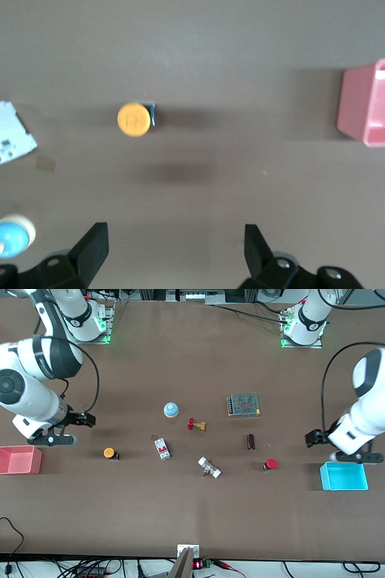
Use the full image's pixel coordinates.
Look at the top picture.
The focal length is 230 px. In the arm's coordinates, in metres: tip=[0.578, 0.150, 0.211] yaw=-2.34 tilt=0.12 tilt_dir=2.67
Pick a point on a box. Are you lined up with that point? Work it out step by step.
Box: pixel (364, 108)
Where the gripper would land: (181, 153)
Offset right in the picture: about 0.243 m
Offset up in the picture: about 0.071 m
Picture right, in the arm's axes = (cos(yaw), sin(yaw)) = (cos(-2.34), sin(-2.34)) = (-0.696, -0.718)
Picture up, in the arm's axes = (-sin(yaw), cos(yaw)) = (0.718, -0.696)
Move = offset right * picture right + offset up * picture up = 0.243 * (-0.696, -0.718) + 0.071 * (0.718, -0.696) = (-0.118, -0.224) m
New position = tip + move = (0.578, 0.150) + (-0.118, -0.224) = (0.460, -0.074) m
Distance to move = sqrt((-0.118)^2 + (-0.224)^2) = 0.253 m
Lined up (within 0.02 m)? 0.253 >= 0.02, so no
